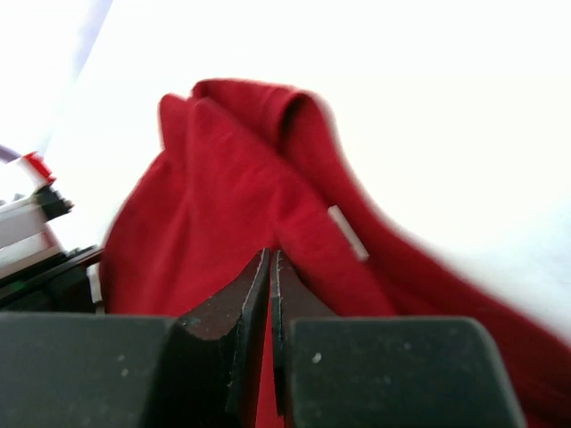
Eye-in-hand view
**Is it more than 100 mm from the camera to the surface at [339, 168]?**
yes

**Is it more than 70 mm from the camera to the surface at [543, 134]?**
yes

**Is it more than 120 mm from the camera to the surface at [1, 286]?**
yes

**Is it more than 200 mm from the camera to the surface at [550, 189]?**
no

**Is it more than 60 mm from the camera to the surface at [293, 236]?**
yes

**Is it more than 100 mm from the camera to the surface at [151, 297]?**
yes

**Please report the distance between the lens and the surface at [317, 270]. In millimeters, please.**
I'd estimate 127 mm.

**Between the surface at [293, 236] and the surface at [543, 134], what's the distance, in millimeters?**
My estimate is 88 mm.

